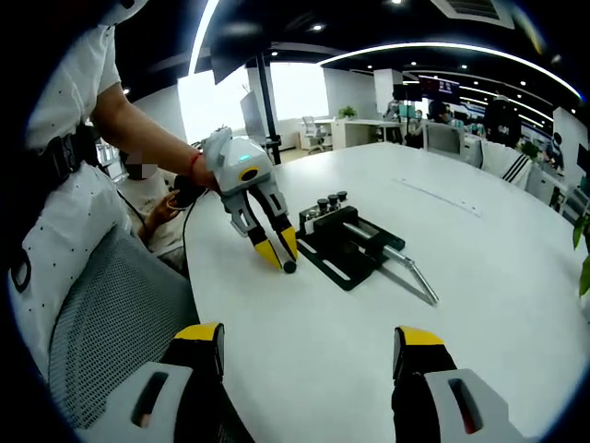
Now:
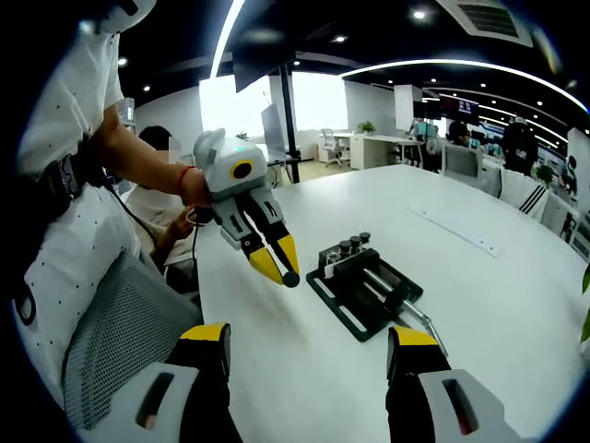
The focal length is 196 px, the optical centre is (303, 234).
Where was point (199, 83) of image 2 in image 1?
[177, 81]
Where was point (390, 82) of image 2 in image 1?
[369, 67]
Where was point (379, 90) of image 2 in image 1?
[358, 76]
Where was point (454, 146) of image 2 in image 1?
[435, 124]
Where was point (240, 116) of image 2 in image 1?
[220, 109]
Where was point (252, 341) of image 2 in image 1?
[238, 300]
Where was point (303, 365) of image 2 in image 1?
[290, 317]
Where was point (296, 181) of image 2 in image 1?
[277, 163]
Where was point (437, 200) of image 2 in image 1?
[417, 170]
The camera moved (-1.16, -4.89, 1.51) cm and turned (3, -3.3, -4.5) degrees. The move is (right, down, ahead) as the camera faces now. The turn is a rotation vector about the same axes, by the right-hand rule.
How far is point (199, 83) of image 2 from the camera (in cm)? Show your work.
Match in image 1: (177, 81)
Lens distortion: too large to triangulate
Depth by eye ≈ 289.9 cm
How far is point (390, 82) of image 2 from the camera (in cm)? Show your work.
Match in image 1: (369, 67)
Lens distortion: too large to triangulate
Depth by eye ≈ 418.1 cm
